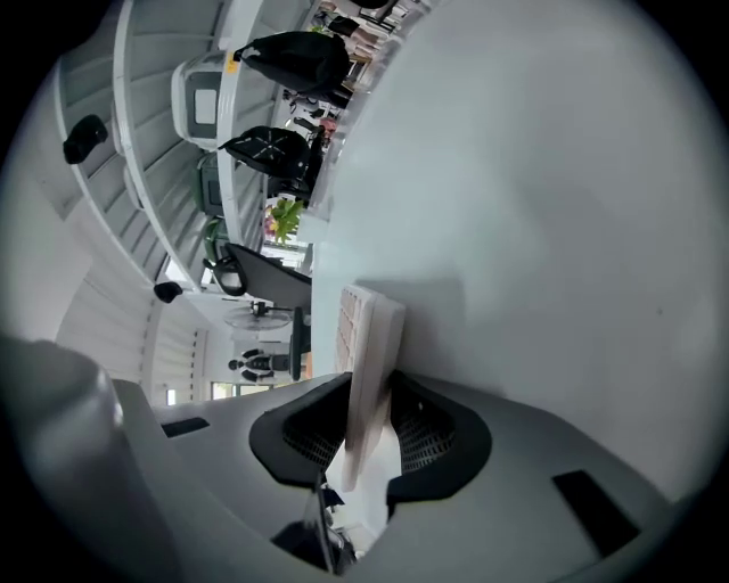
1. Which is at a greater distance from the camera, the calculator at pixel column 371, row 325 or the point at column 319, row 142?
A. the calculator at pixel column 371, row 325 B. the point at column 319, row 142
B
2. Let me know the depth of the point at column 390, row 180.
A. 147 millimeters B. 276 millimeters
A
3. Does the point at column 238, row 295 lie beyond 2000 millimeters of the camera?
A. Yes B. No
B
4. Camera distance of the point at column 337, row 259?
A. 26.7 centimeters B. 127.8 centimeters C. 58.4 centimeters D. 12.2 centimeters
A
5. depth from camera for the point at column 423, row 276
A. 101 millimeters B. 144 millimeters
A
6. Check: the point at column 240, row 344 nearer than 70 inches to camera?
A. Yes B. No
B
